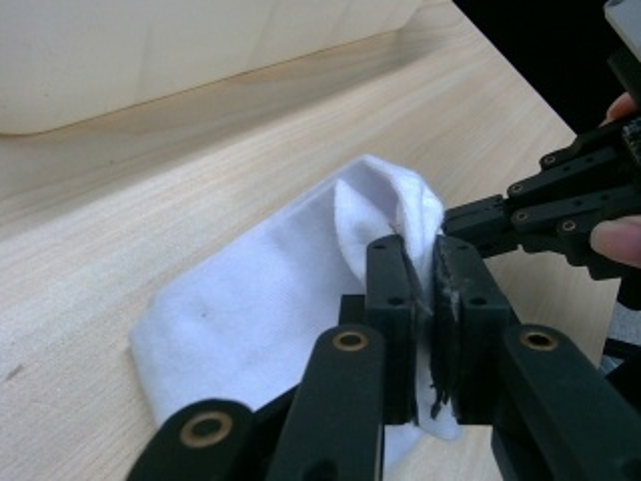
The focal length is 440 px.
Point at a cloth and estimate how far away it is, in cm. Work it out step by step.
Position in the image: (231, 325)
Edges: (146, 391), (436, 197)
Size in pixels = sqrt((436 - 146)^2 + (391 - 197)^2) = 349 px
Actual size ≈ 10.8 cm
Distance = focal length * actual size / size in pixels = 440 * 10.8 / 349 = 13.6 cm
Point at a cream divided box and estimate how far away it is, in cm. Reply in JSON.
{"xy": [65, 61], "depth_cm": 13.1}
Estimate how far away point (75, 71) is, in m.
0.137
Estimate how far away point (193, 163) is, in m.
0.182
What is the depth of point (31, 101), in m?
0.136
